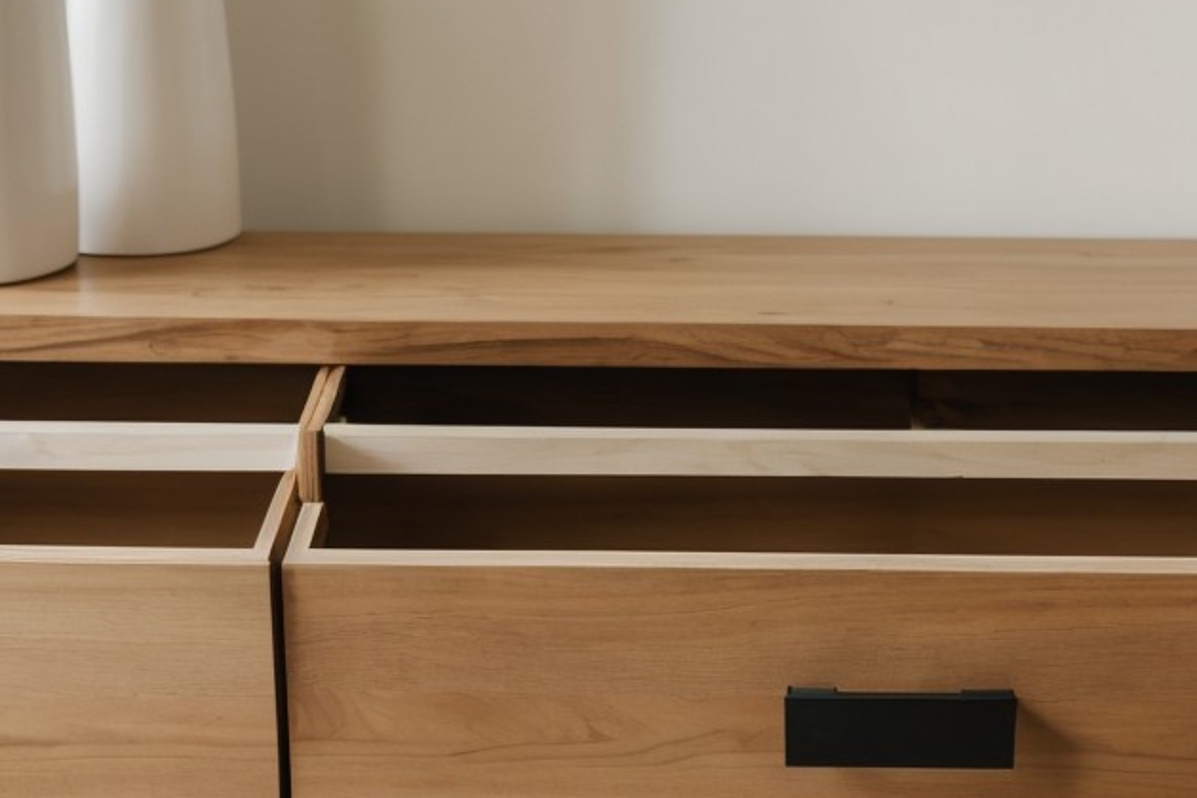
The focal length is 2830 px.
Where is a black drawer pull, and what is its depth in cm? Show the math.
Location: (901, 728)
Edges: (784, 728), (1015, 728)
Size in the image = 1015 − 784 = 231 px
Actual size ≈ 12.1 cm
Distance from the camera = focal length × actual size / size in the image = 2830 × 12.1 / 231 = 148.2 cm
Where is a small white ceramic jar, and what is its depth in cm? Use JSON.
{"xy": [151, 88], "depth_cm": 177.2}
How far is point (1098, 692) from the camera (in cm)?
150.7
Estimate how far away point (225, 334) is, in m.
1.633
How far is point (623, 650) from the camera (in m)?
1.506
